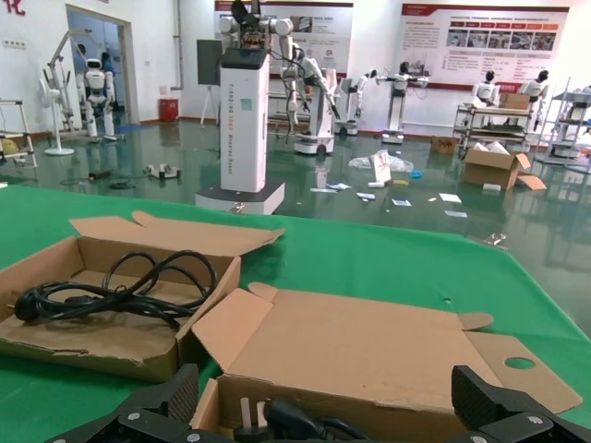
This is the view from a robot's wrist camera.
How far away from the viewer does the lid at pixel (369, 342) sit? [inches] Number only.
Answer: 14.9
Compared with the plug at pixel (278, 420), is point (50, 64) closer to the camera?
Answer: No
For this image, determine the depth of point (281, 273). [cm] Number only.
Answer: 56.1
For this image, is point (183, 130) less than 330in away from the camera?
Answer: Yes
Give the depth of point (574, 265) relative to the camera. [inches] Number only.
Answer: 97.9
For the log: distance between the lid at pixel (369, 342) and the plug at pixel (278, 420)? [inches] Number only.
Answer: 6.0
